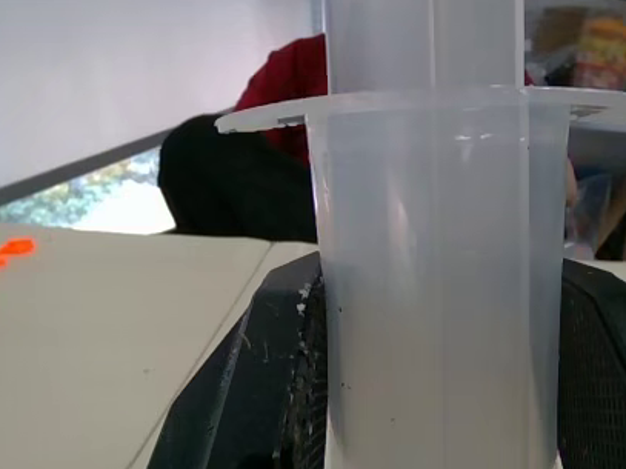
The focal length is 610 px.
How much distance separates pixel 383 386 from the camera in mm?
85

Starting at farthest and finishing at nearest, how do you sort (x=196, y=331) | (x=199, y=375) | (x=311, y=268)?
(x=196, y=331), (x=311, y=268), (x=199, y=375)

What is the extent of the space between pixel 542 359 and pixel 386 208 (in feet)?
0.100

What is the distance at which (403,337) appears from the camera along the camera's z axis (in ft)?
0.271

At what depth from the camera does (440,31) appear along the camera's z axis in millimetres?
86

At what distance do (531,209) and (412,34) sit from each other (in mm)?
31

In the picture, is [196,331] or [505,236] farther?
[196,331]

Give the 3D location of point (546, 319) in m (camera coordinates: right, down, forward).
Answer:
(0.033, 0.012, 0.081)

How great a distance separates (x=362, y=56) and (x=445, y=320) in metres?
0.040

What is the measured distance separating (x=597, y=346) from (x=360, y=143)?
0.132ft

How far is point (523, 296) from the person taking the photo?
8.0 centimetres

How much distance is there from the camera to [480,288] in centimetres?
7.9

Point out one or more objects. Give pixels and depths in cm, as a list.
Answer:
- syringe (440, 346): 8.1 cm

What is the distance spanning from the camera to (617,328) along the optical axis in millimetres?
69

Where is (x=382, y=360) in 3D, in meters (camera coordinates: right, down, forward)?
(0.010, 0.018, 0.085)

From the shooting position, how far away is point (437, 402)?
8.3 cm

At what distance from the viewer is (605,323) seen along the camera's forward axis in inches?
2.77

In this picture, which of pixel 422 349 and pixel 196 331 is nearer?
pixel 422 349
